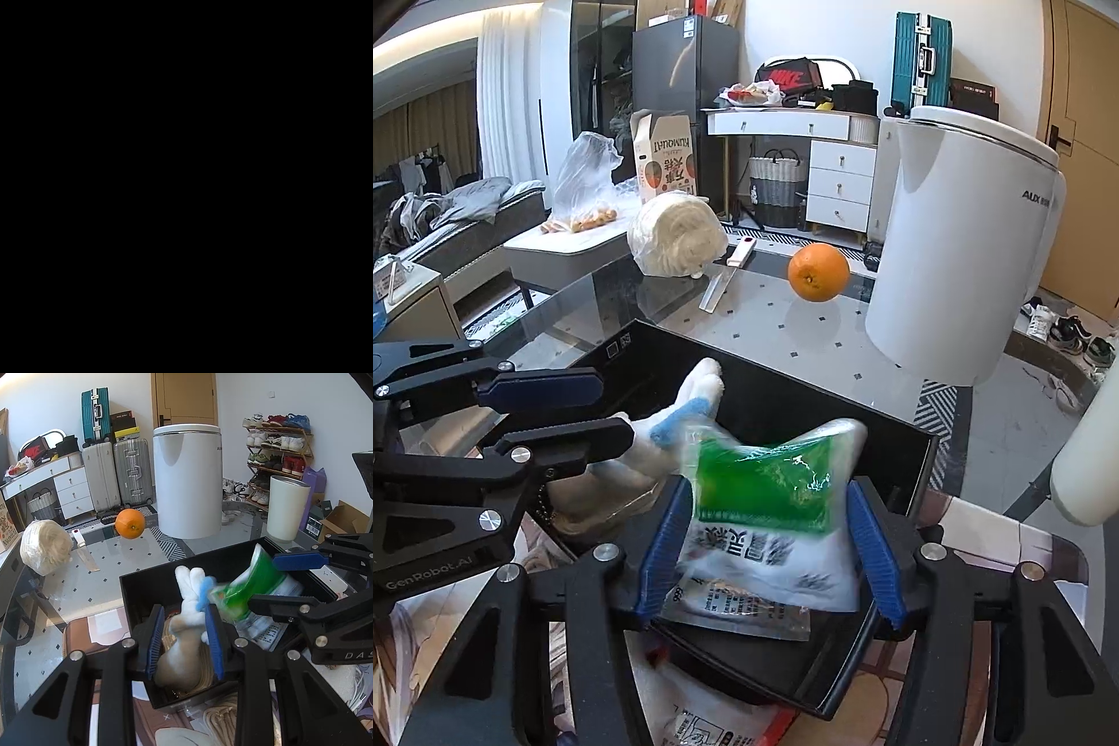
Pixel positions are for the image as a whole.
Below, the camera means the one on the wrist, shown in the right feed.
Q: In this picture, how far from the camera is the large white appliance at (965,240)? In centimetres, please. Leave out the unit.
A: 20.5
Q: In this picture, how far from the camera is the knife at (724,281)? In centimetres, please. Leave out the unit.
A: 40.5
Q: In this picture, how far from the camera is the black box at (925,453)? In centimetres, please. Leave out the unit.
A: 13.5
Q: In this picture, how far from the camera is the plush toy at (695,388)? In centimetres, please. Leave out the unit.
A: 16.0
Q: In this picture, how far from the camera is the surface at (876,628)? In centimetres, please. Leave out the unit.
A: 7.7
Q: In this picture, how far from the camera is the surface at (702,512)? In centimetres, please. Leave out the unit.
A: 11.8
